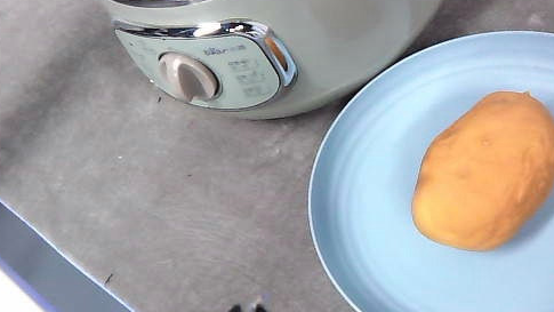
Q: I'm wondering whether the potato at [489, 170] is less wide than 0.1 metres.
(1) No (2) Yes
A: (2)
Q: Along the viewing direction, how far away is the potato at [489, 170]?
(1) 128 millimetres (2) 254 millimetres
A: (2)
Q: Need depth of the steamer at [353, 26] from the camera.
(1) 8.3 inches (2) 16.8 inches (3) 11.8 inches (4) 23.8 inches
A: (3)
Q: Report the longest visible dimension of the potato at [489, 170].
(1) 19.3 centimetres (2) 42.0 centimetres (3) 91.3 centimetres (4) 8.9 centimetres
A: (4)
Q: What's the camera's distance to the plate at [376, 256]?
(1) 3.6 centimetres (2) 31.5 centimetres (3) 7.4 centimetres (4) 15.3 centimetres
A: (2)
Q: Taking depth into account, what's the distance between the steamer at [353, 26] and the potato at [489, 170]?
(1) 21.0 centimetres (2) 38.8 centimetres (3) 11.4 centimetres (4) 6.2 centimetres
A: (3)
